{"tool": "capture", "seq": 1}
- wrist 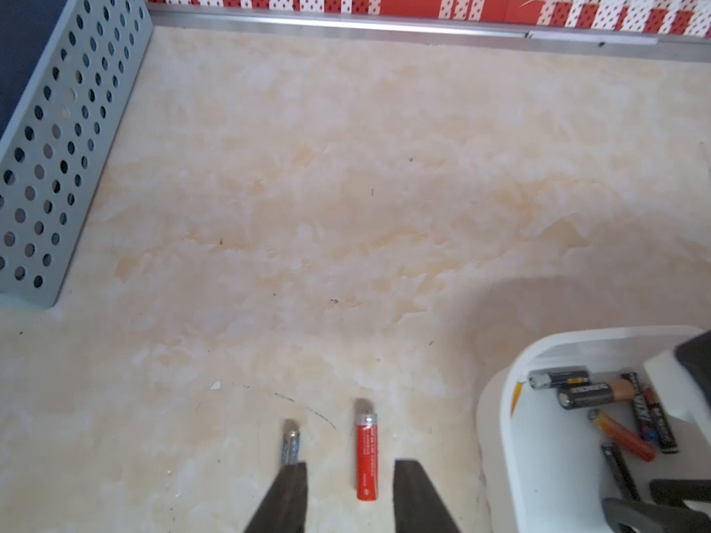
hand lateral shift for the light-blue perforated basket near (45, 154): left 7.6 in
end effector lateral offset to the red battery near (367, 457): right 0.5 in
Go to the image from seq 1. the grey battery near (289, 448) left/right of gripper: left
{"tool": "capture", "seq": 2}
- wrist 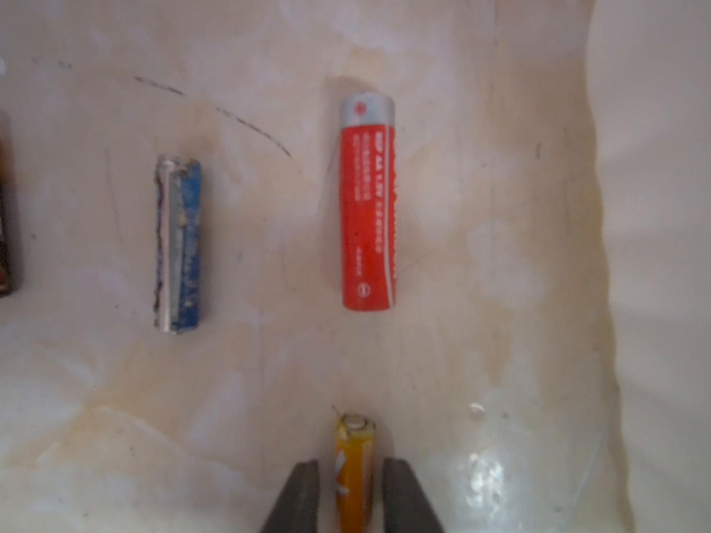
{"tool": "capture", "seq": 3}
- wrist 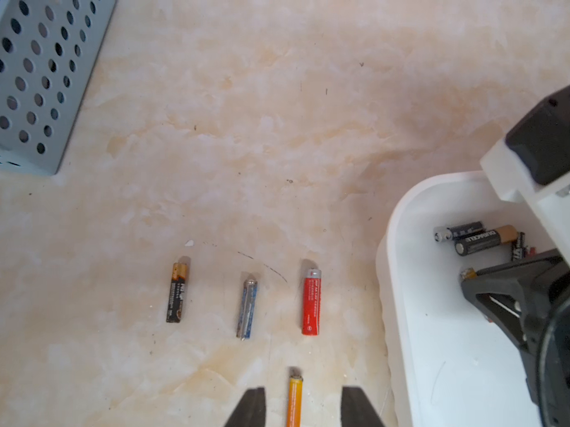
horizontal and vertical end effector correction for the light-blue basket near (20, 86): left 7.8 in, up 3.7 in
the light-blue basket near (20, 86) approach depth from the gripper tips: 6.3 in
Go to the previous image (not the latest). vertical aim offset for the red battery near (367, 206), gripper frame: up 2.6 in
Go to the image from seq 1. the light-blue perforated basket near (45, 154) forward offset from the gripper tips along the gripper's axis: 6.8 in
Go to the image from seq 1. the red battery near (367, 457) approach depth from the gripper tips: 3.4 in
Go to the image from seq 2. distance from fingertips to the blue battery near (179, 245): 2.9 in
